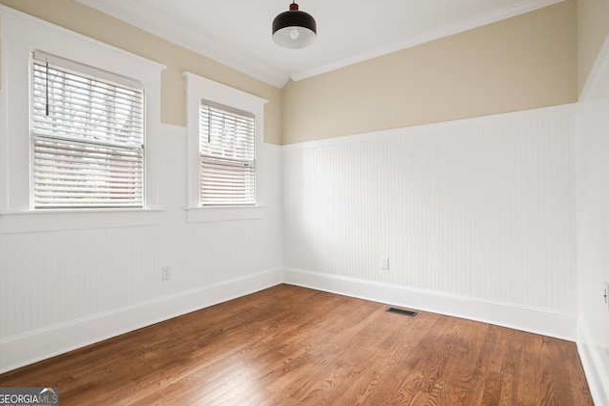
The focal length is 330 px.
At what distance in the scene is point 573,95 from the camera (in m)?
2.57

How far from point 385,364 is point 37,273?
8.16 ft

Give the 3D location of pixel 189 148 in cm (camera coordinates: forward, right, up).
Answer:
(327, -115, 54)

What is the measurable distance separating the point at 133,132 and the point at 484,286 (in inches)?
134

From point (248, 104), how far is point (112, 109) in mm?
1557

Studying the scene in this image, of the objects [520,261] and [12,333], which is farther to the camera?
[520,261]

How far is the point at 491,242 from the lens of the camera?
2906mm

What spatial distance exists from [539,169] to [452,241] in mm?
935

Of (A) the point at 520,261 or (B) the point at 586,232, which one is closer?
(B) the point at 586,232

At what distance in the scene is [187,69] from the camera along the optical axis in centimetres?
328

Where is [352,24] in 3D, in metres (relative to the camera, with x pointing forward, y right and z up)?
(3.06, 0.45, 1.67)

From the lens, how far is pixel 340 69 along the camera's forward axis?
3904 millimetres

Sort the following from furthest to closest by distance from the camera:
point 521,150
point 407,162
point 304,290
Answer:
point 304,290 > point 407,162 > point 521,150

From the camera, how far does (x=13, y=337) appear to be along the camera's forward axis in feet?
7.13

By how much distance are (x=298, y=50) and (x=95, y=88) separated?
6.66ft

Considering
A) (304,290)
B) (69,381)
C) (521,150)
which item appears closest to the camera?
(69,381)

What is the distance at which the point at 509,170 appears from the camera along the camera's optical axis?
111 inches

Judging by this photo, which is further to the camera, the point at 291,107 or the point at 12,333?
the point at 291,107

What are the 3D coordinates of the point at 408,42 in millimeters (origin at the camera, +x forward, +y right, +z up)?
(3366, 1075, 1653)

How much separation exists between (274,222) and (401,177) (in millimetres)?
1752

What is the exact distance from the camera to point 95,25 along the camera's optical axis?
8.52 ft

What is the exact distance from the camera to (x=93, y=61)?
2.56 meters

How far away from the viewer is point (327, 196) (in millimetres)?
3987
